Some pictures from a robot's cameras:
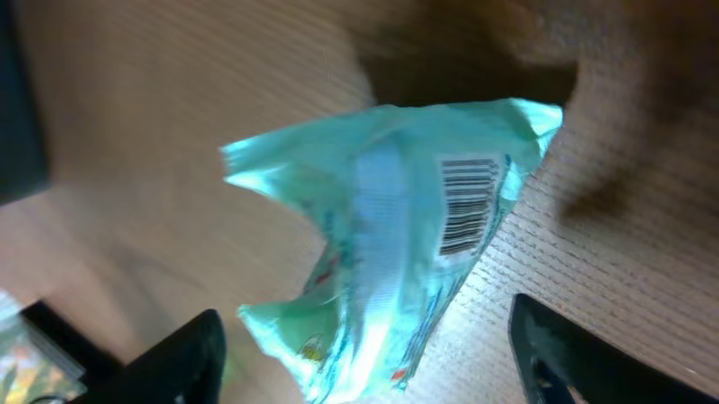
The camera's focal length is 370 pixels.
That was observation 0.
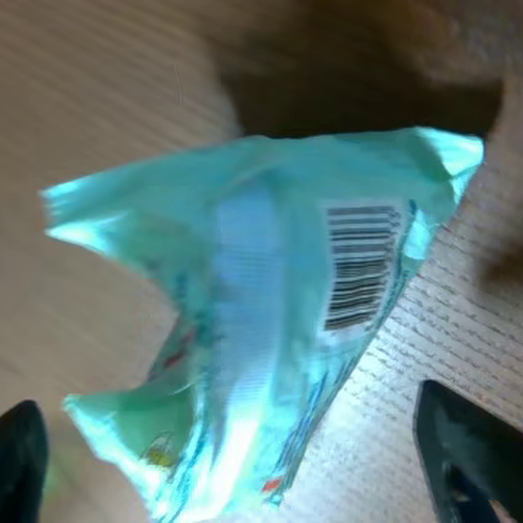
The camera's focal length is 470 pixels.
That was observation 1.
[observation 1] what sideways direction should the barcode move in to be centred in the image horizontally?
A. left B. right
A
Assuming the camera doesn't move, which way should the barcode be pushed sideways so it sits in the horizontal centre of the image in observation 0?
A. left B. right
A
